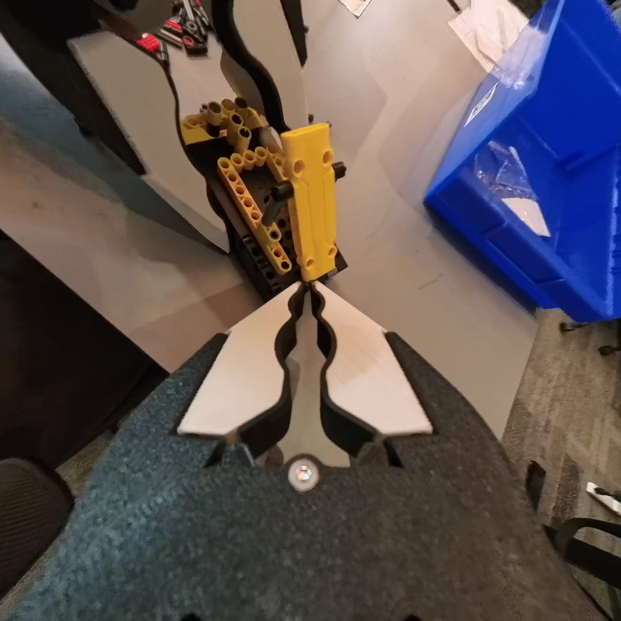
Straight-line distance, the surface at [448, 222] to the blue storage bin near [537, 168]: 22.5cm.
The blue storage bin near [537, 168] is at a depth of 35.6cm.
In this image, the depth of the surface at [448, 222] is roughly 25.8cm.
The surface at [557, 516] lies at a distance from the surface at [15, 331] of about 194.7cm.
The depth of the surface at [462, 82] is 33.5cm.
